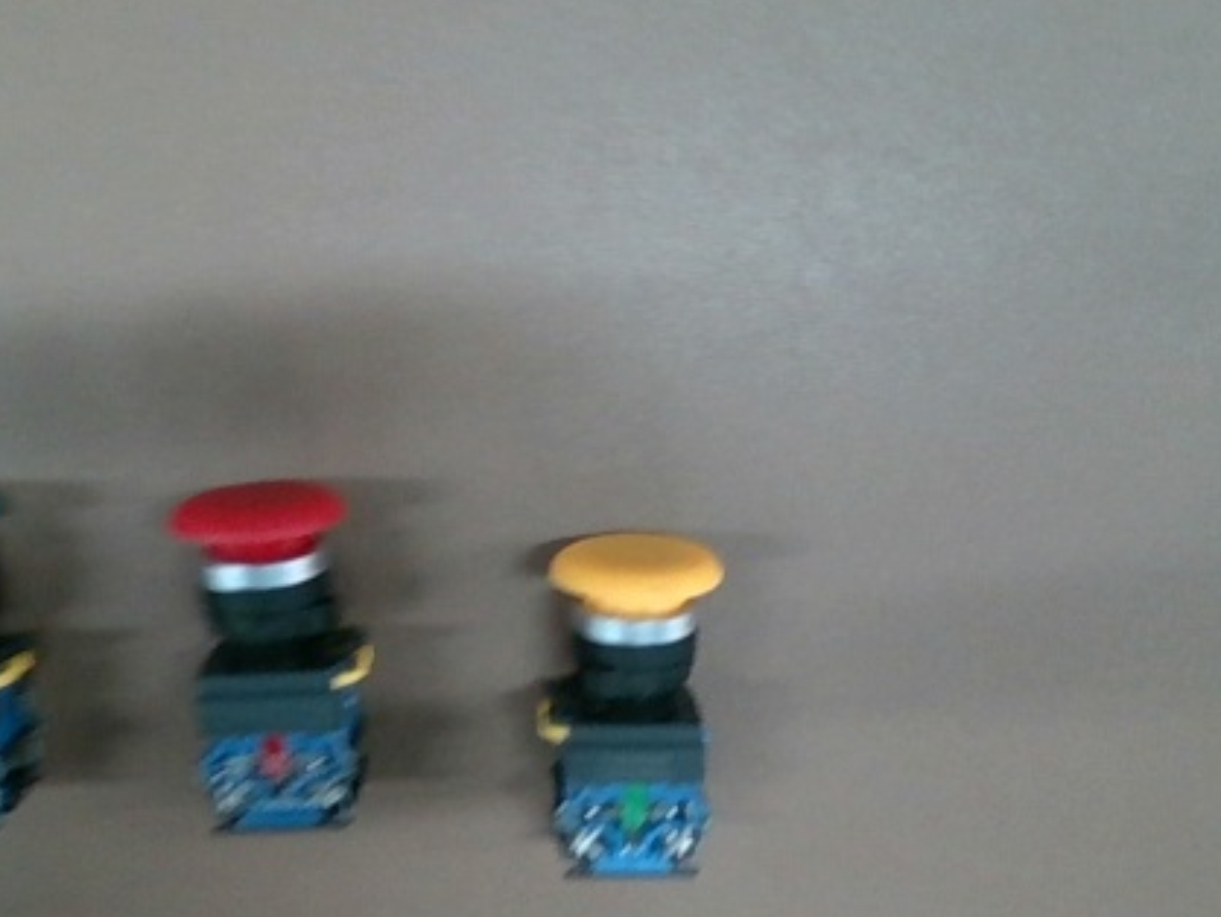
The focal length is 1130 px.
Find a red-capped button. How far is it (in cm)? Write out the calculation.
Pixel: (249, 524)
Edges: (170, 530), (342, 515)
Size in pixels = sqrt((342 - 170)**2 + (530 - 515)**2) = 173 px
True size ~ 3.7 cm
Depth = focal length * true size / size in pixels = 1130 * 3.7 / 173 = 24.2 cm
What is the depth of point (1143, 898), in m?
0.31
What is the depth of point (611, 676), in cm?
26.1
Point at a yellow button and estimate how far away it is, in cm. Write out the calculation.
Pixel: (626, 573)
Edges: (550, 576), (722, 576)
Size in pixels = 722 - 550 = 172 px
True size ~ 3.9 cm
Depth = focal length * true size / size in pixels = 1130 * 3.9 / 172 = 25.6 cm
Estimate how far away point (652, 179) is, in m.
0.26
